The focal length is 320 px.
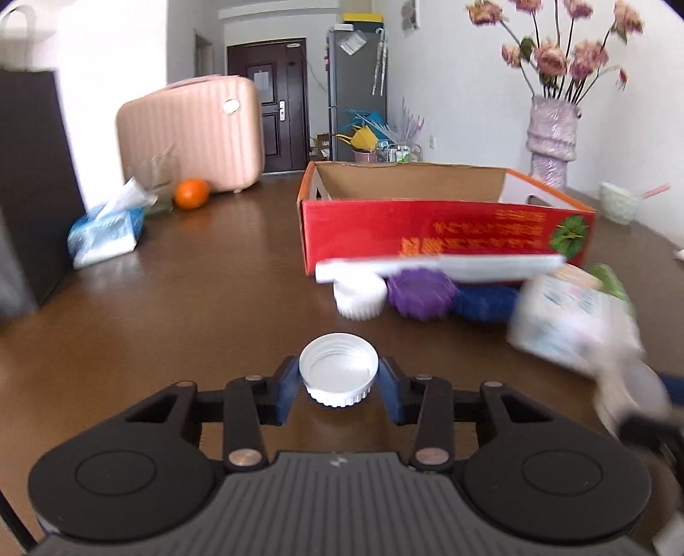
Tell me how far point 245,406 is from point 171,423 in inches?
0.85

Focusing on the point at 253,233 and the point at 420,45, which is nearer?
the point at 253,233

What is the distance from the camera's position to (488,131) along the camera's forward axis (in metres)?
1.195

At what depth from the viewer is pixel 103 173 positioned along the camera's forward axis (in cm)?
217.6

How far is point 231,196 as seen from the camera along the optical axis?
553mm

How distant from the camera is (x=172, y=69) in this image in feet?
6.580

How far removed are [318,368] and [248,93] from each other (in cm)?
53.5

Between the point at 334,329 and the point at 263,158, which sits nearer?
the point at 334,329

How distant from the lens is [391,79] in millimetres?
2421

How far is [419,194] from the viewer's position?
46.3 centimetres

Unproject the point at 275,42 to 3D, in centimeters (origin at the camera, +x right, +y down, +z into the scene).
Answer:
(-90.7, -343.1, 348.6)

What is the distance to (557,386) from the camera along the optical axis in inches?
6.29

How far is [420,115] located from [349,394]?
2.238 meters

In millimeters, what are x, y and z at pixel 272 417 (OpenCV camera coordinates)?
(-22, 43, 96)

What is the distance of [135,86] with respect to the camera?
1874 millimetres

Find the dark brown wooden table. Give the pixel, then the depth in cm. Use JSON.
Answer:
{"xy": [205, 299], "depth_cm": 25.8}

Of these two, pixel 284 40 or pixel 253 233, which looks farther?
pixel 284 40

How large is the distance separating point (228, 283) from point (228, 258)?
2.05 inches
